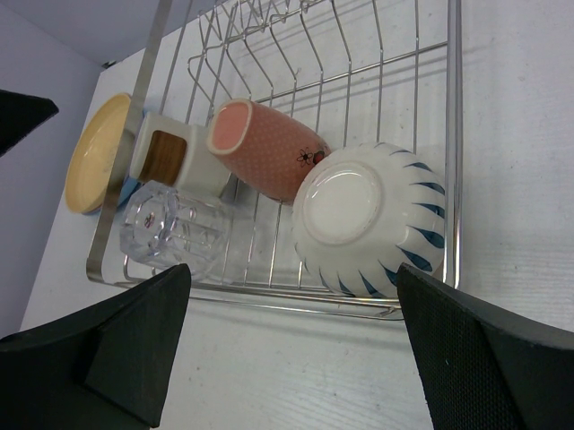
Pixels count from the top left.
the dish rack at <365, 71> offset from the gripper tips along pointing direction = 245 millimetres
approach-axis distance from the fingertips to the pink mug at <267, 148> = 112 millimetres
the dish rack at <365, 71> lateral offset from jaws = right by 70 millimetres
